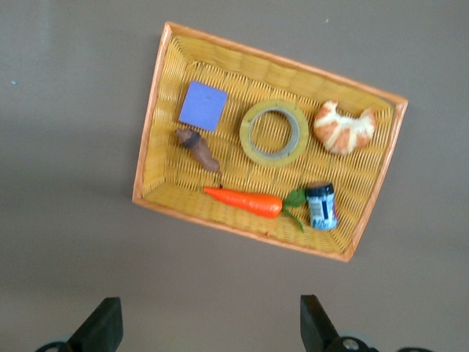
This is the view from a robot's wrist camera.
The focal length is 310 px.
the purple block @ (204, 101) forward separation from the gripper tips along the tool axis (cm): 32.0
the croissant @ (342, 133) forward separation from the gripper tips along the tool axis (cm): 34.2
the orange woven tray @ (170, 182) forward separation from the gripper tips along the tool axis (cm): 39.6
the tape @ (285, 156) forward separation from the gripper tips along the tool axis (cm): 34.6
